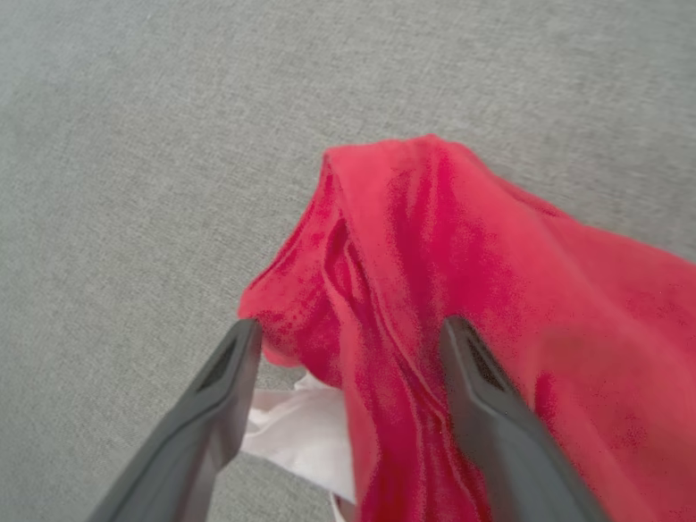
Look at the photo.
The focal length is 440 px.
[request] In terms of distance to the camera, which is greater: the spot at pixel (x=482, y=64) or the spot at pixel (x=96, y=208)?
[reply] the spot at pixel (x=96, y=208)
[request] How much distance separates the camera from the spot at pixel (x=396, y=66) in centimeters? No need to be exact. Don't use digits.
[reply] eighteen centimetres
[request] Can you measure the spot at pixel (x=482, y=64) to the spot at pixel (x=195, y=148) in centimeters? No need to be exact. Don't use digits.
[reply] thirteen centimetres
[request] The spot at pixel (x=396, y=66) and the spot at pixel (x=405, y=4): distance in centimeters? No need to be exact. Don't use digits.
[reply] three centimetres
